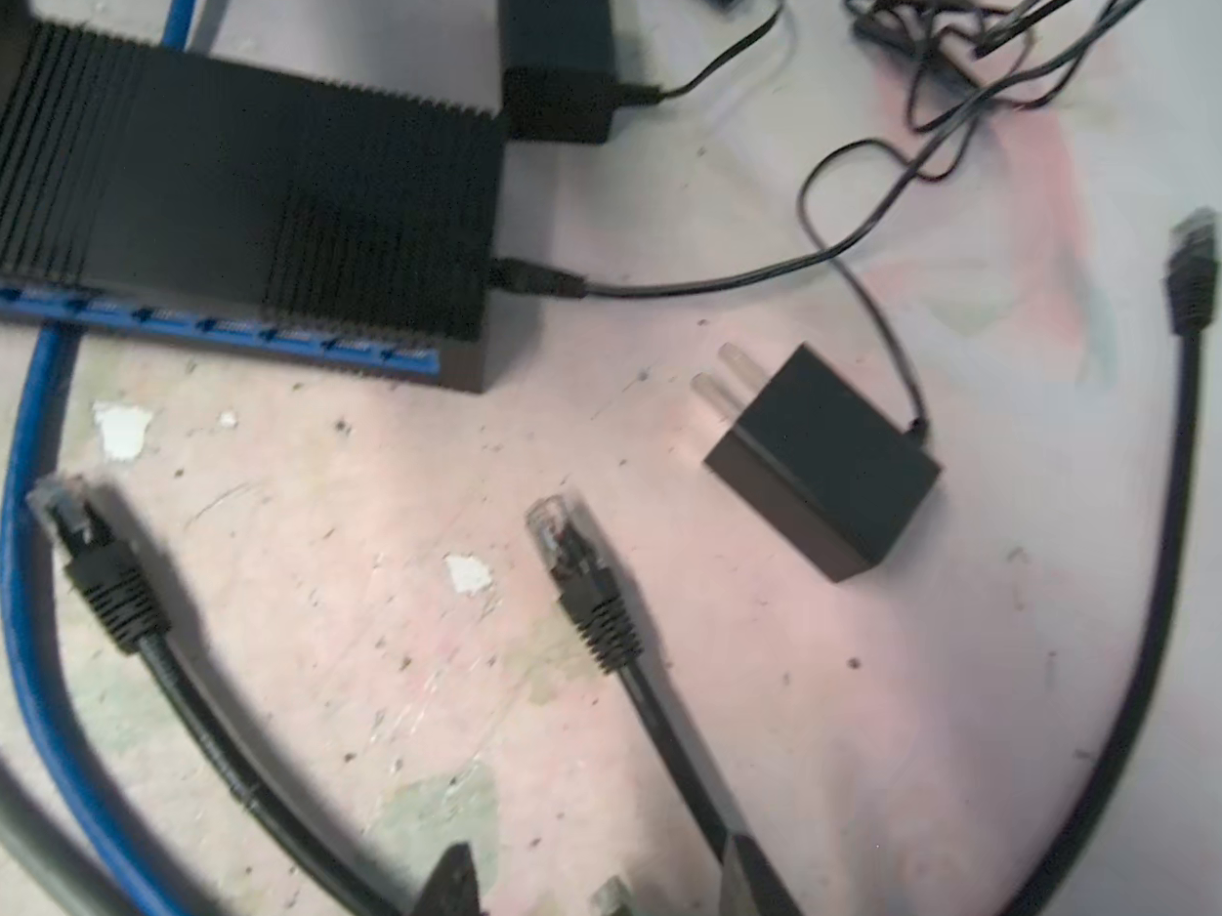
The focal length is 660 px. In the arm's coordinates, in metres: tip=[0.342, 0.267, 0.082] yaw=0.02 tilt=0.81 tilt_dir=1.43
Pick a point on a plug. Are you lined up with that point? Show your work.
Plug: at (831, 474)
Where the gripper would land, going straight down: (536, 817)
Error right in the picture ≈ 0.071 m
Error up in the picture ≈ 0.076 m
Picture right, in the arm's axes = (cos(yaw), sin(yaw)) = (cos(0.02), sin(0.02)) = (1.000, 0.020)
Picture up, in the arm's axes = (-sin(yaw), cos(yaw)) = (-0.020, 1.000)
Move = error right · picture right + error up · picture up = 0.071 · (1.000, 0.020) + 0.076 · (-0.020, 1.000) = (0.069, 0.077) m
Goal = tip + move = (0.342, 0.267) + (0.069, 0.077) = (0.411, 0.344) m
Length of the move = √(0.069² + 0.077²) = 0.103 m
Lined up (within 0.02 m)? 0.103 ≥ 0.02, so no
